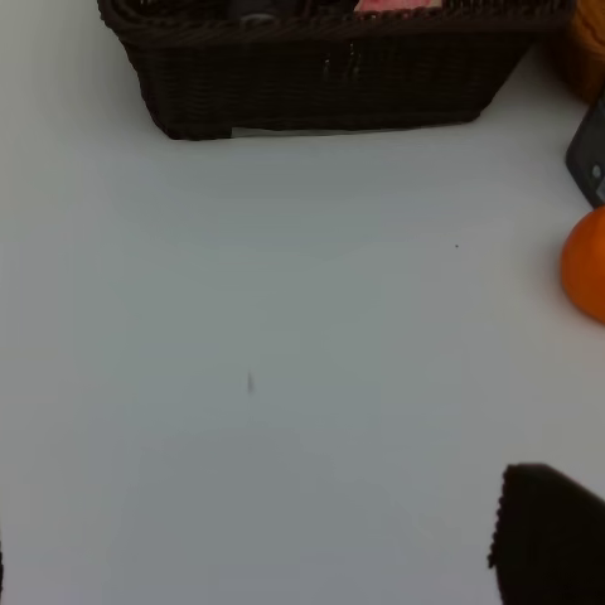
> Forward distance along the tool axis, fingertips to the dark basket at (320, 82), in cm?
41.9
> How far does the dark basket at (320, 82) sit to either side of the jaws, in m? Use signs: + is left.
-0.061
